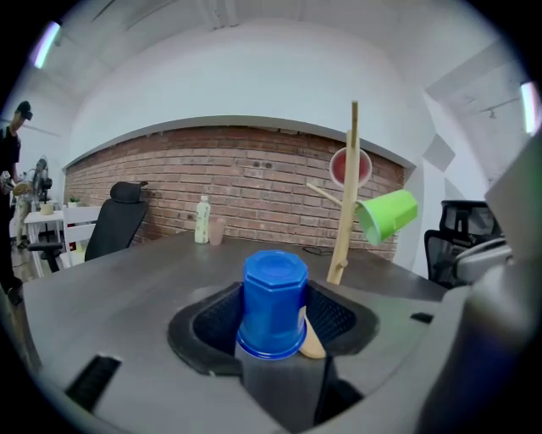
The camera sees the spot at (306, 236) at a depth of 75.5 cm.
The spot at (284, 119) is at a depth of 58.3 cm.
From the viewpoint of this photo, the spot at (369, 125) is 57.7 cm away.
